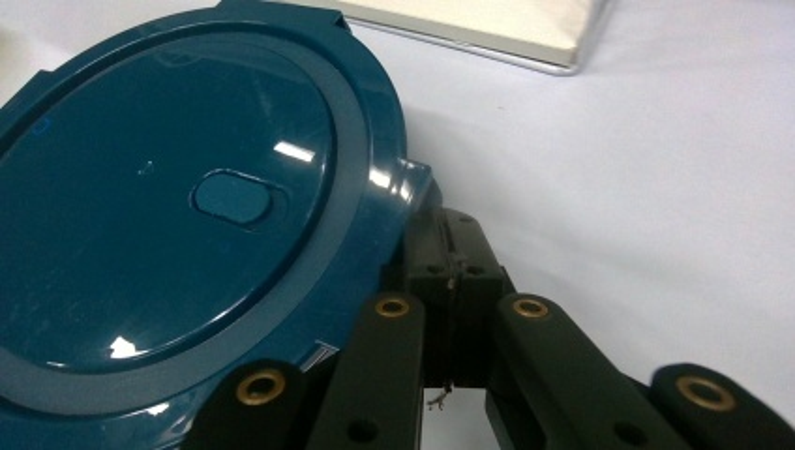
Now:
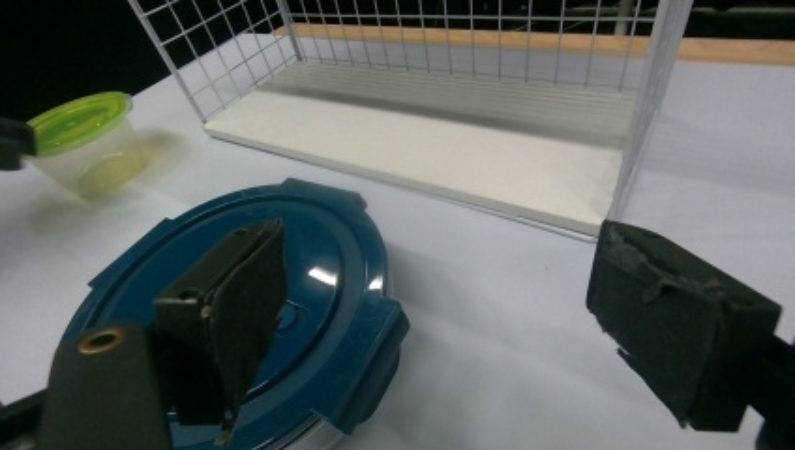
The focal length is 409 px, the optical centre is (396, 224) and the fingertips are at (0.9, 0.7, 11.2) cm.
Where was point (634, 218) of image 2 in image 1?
[614, 43]
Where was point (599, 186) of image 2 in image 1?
[573, 0]
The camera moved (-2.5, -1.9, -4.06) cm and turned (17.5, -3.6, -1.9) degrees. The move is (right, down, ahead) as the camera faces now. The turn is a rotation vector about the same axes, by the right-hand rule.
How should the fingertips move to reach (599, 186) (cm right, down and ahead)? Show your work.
Same point in image 1: (573, 0)
Lens distortion: small
Corrected for the turn = (573, 0) rotated by (-17.5, 3.6, 1.9) degrees = (589, 145)
Shift in y = 145 - 186 = -41 px
Pixels from centre = 145 - 224 = -79 px
Depth = (focal length * move down - pixels from centre * move ahead) / shift = (409 * (-1.9) - (-79) * (-4.06)) / (-41) = (-777.1 - 320.74) / (-41) = -1097.84 / (-41) = 26.8 cm
Right of the camera = (x - centre x) * depth / focal length = (599 - 396) * 26.8 / 409 = 13.3 cm
Down from the camera = (y - centre y) * depth / focal length = (186 - 224) * 26.8 / 409 = -2.5 cm
Offset = (right, down, depth) - fingertips = (13.3, -2.5, 26.8) - (0.9, 0.7, 11.2) = (12.4, -3.2, 15.6) cm
Between the fingers? no
